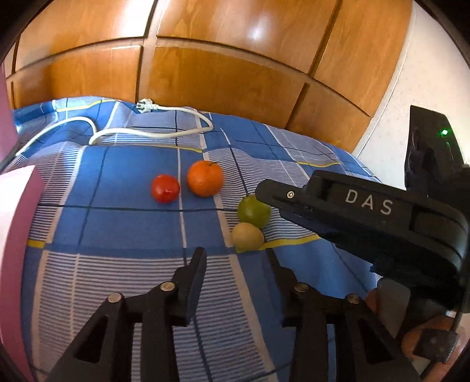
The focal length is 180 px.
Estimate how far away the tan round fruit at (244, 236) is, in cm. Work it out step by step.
Real size: about 2.7 cm
Opposite edges: (232, 237), (263, 235)
Apparent size = sqrt((263 - 232)^2 + (237 - 235)^2) = 31 px
Distance = focal length * real size / apparent size = 180 * 2.7 / 31 = 15.7 cm
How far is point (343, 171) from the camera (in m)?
0.334
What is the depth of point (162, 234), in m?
0.145
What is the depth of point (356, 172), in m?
0.411
